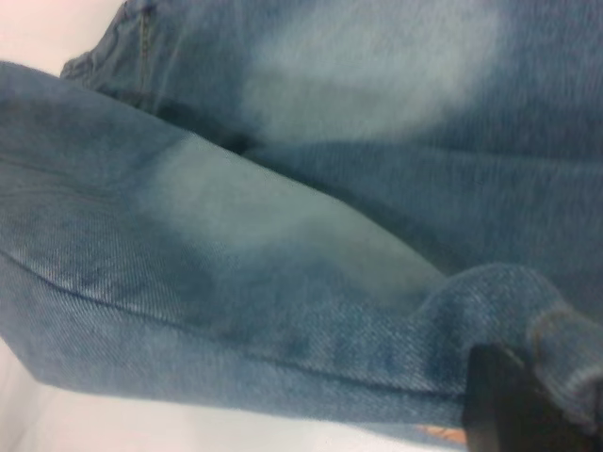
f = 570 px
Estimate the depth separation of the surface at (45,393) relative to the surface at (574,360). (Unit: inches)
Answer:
Something like 16.7 inches.
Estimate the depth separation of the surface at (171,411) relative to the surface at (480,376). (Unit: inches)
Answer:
Something like 12.7 inches.
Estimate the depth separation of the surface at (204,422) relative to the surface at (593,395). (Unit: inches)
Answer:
Something like 12.0 inches.
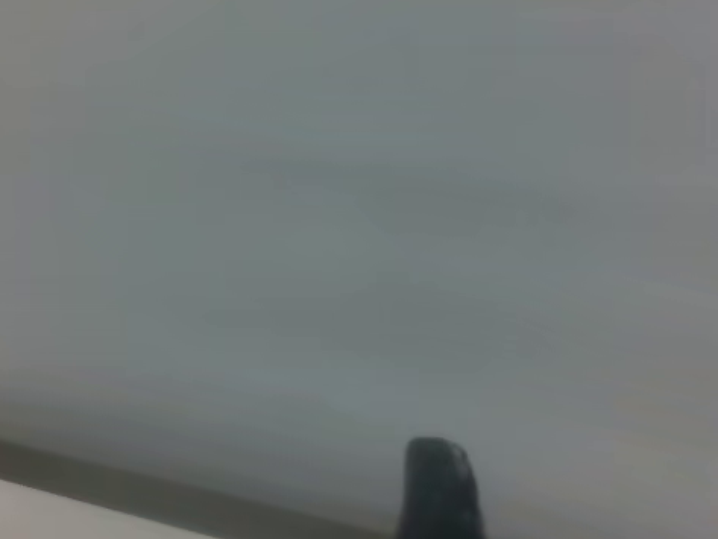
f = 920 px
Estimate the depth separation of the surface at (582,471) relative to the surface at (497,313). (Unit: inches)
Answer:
Something like 3.0 inches.
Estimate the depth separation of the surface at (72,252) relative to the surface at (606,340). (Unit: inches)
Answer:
Something like 3.3 inches.
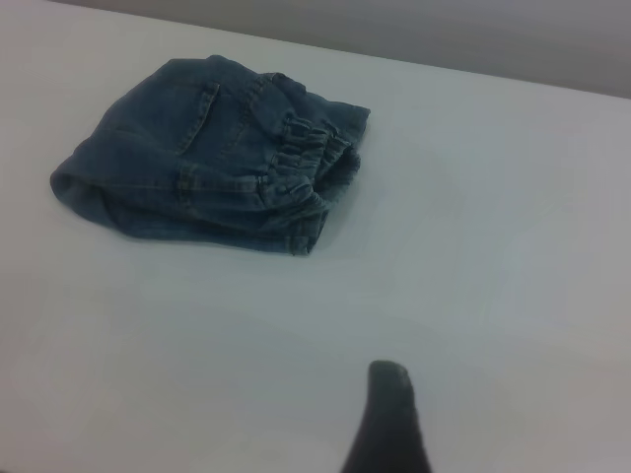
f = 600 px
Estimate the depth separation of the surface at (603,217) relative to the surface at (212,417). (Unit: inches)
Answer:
Something like 5.3 inches.
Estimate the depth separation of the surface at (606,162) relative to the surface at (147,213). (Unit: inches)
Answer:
Something like 3.3 inches.
